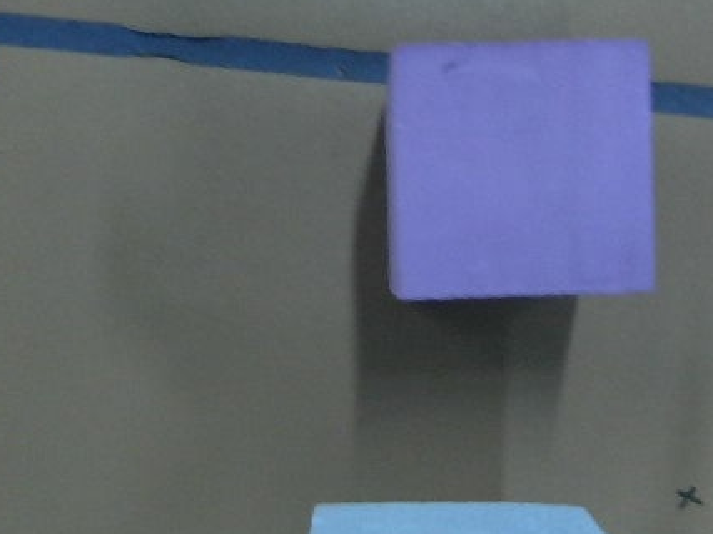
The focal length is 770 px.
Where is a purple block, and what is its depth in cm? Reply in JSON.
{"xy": [520, 142], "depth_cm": 17.8}
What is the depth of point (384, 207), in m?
0.23
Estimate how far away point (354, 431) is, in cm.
23.5
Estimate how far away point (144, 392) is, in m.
0.23
